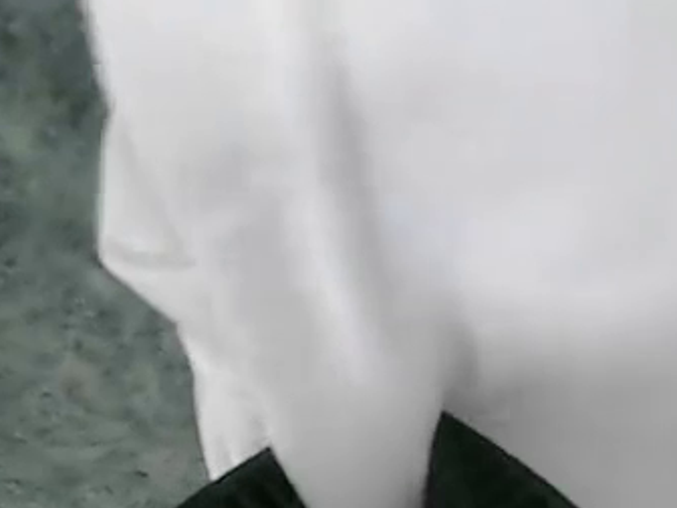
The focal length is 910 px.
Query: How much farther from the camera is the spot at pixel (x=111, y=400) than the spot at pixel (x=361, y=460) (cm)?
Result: 2.1
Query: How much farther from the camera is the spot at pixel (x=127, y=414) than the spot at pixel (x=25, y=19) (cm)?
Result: 3.2
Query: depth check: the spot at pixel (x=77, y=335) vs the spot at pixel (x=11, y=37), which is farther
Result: spot at pixel (x=77, y=335)
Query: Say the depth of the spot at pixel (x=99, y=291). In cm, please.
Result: 13.4
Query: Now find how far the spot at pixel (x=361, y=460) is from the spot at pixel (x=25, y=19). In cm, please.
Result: 7.0
